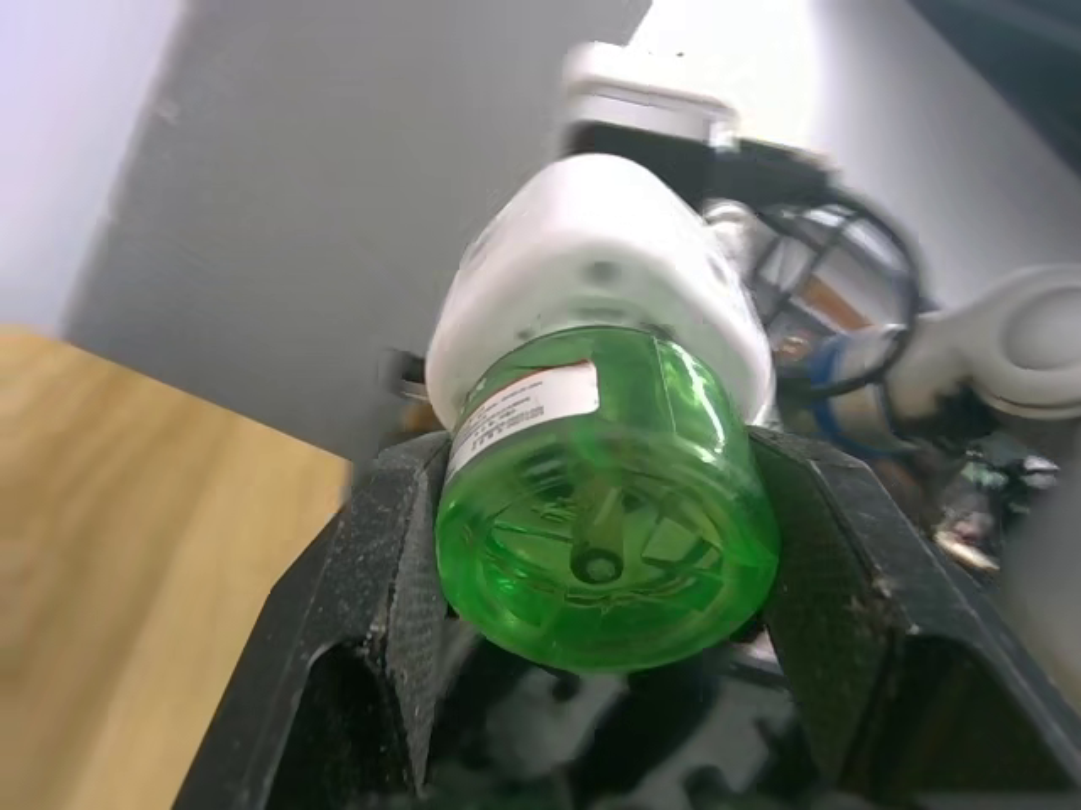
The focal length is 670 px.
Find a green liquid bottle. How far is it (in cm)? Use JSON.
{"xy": [605, 532], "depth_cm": 8.2}
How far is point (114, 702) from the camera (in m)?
0.322
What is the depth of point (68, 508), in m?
0.407
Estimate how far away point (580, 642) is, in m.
0.091
